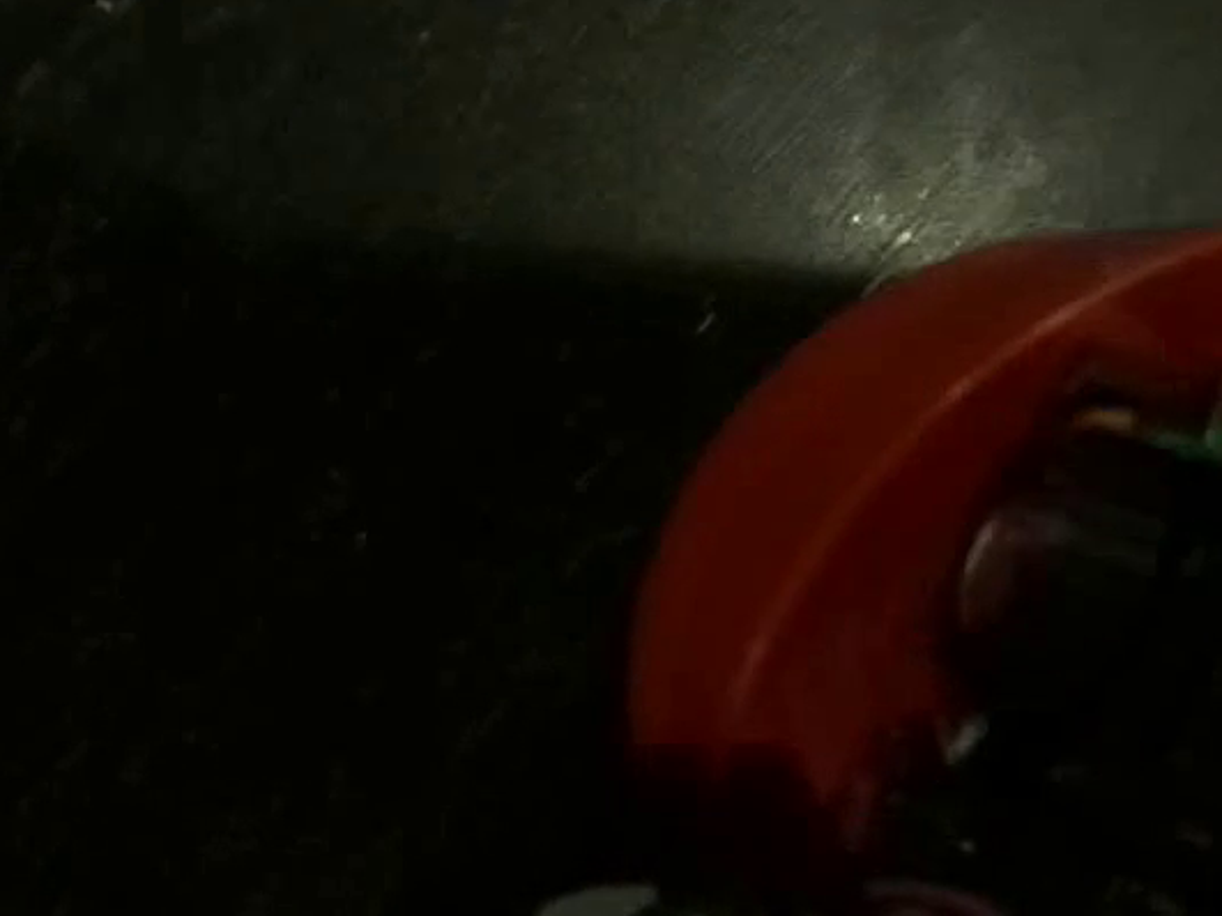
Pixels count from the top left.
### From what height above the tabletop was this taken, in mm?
It's 391 millimeters up.

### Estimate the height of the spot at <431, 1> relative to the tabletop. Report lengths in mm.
Its height is 0 millimeters.

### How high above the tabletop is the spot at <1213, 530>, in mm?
It's 239 millimeters up.

